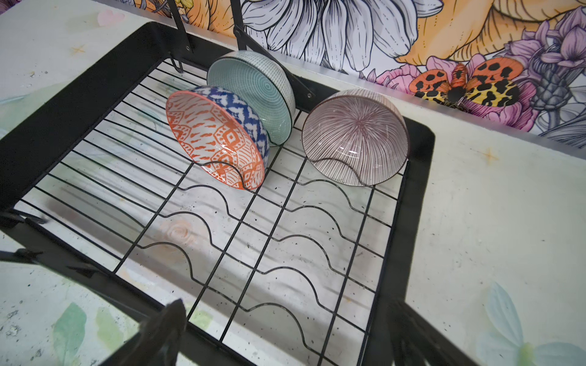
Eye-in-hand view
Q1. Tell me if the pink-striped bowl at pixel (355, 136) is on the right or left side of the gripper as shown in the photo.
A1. Right.

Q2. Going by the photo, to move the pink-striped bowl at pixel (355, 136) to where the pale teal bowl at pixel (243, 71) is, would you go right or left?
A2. Left.

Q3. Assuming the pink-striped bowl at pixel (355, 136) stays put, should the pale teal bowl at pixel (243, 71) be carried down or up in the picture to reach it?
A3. Down.

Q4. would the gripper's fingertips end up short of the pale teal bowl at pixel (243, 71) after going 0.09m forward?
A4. Yes.

